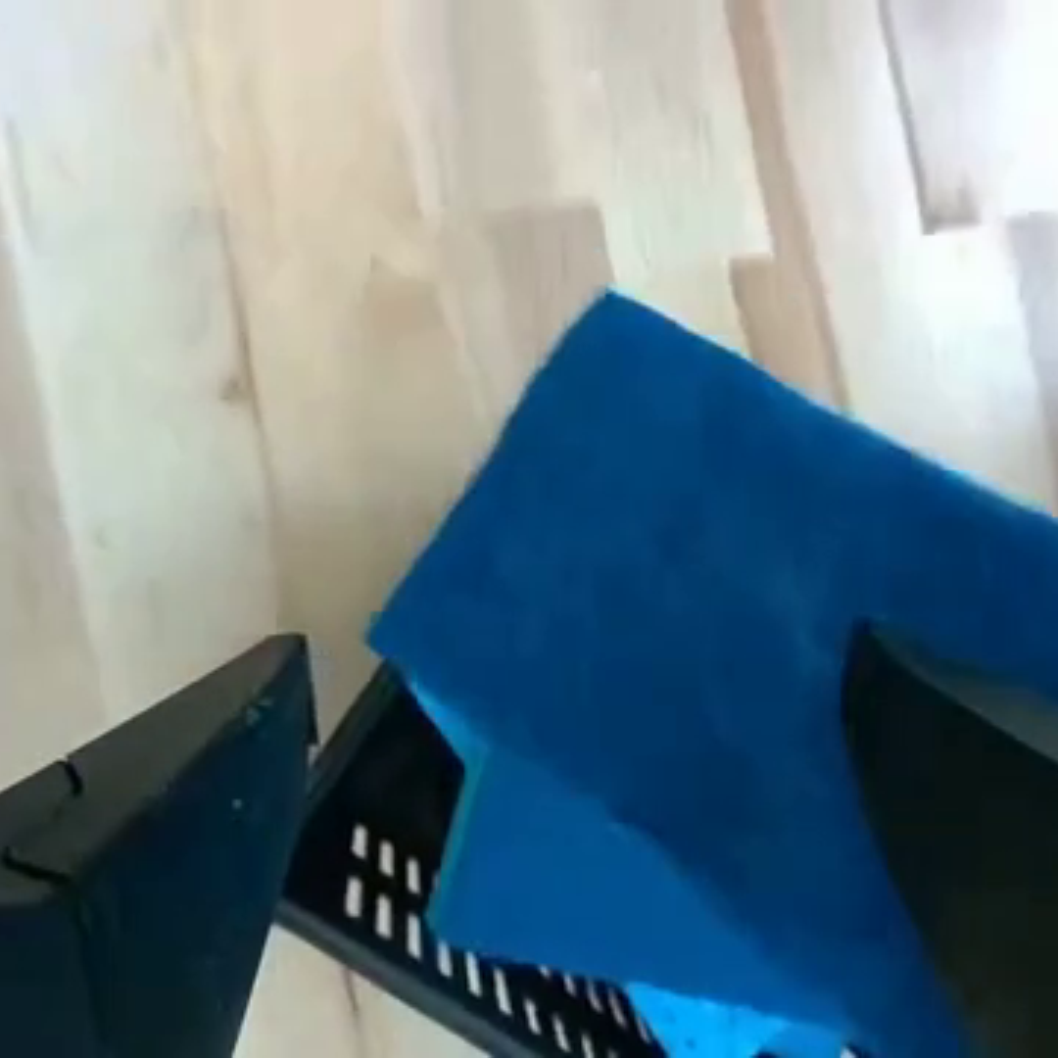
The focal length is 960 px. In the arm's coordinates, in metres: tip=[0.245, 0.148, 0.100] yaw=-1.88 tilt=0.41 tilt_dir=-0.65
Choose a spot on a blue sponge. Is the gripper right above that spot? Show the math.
Blue sponge: at (824, 677)
Spot straight below the gripper: (602, 693)
Gap right in the image ≈ 0.022 m
Gap up in the image ≈ 0.003 m
Image right, in the arm's axes = (cos(yaw), sin(yaw)) = (cos(-1.88), sin(-1.88)) = (-0.304, -0.953)
Image up, in the arm's axes = (-sin(yaw), cos(yaw)) = (0.953, -0.304)
Move = gap right × image right + gap up × image up = 0.022 × (-0.304, -0.953) + 0.003 × (0.953, -0.304) = (-0.004, -0.022) m
Goal = tip + move = (0.245, 0.148) + (-0.004, -0.022) = (0.241, 0.126) m
Length of the move = √((-0.004)² + (-0.022)²) = 0.022 m
Lined up (within 0.02 m)? 0.022 ≥ 0.02, so no
